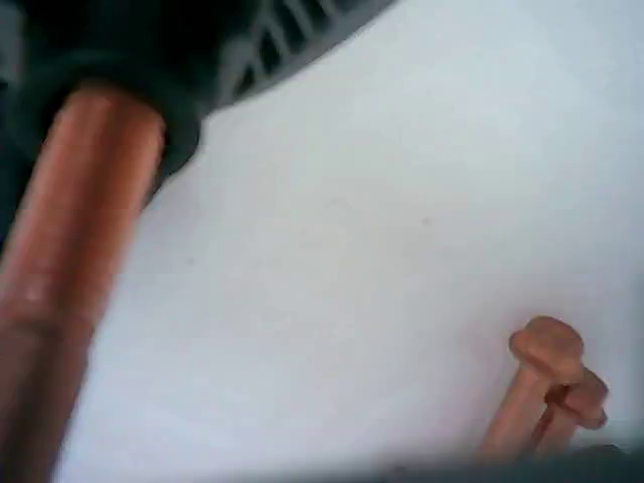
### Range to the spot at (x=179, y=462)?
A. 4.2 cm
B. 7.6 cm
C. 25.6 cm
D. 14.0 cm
D

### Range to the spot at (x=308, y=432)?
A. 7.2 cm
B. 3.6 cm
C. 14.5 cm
C

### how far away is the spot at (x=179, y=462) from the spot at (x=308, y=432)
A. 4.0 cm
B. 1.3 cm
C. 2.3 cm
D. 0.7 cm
A

